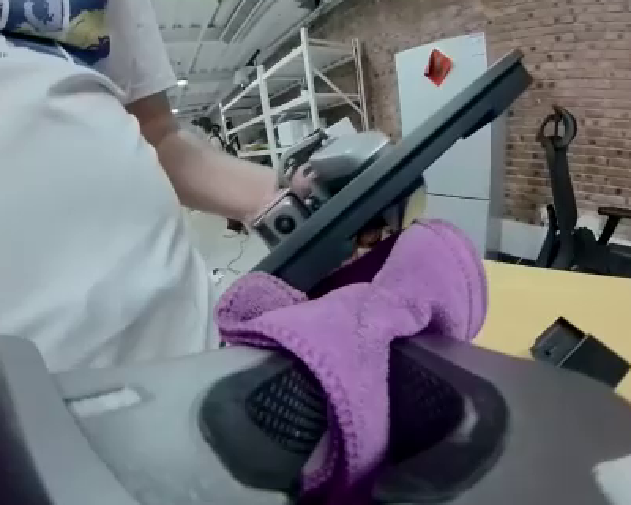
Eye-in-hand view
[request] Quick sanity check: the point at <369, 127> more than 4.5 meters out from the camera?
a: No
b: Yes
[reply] a: No
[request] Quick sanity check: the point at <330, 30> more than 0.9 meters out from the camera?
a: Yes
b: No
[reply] a: Yes
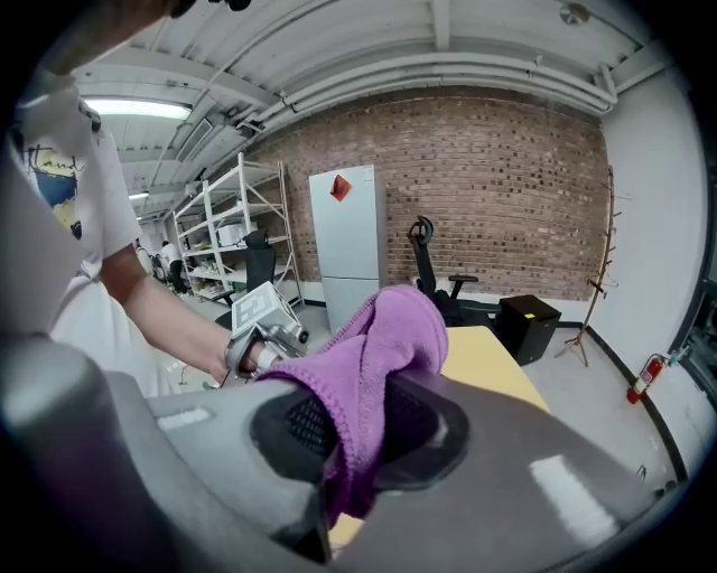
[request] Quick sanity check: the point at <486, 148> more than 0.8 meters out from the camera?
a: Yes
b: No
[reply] a: Yes
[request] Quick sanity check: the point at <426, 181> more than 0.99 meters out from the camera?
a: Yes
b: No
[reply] a: Yes
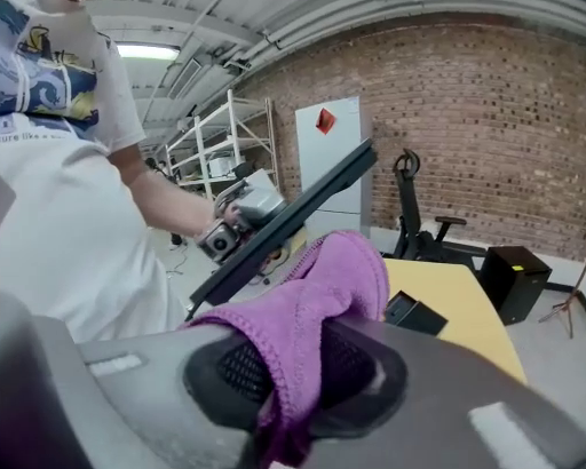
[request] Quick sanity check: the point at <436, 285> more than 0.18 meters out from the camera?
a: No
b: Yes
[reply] b: Yes
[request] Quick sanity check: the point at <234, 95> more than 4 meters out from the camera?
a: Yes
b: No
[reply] b: No
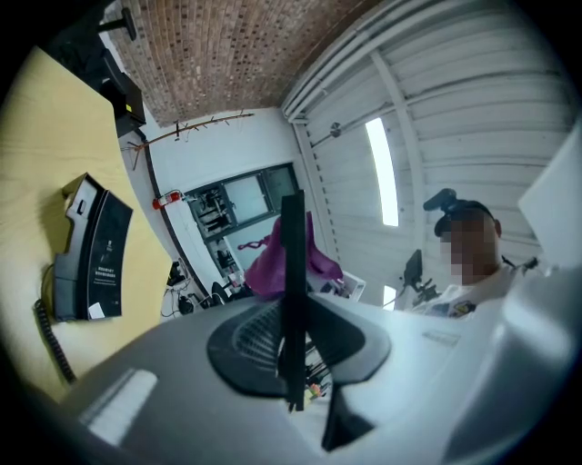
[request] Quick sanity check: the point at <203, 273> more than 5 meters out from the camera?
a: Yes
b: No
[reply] b: No
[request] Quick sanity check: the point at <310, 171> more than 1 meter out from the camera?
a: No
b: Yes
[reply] b: Yes
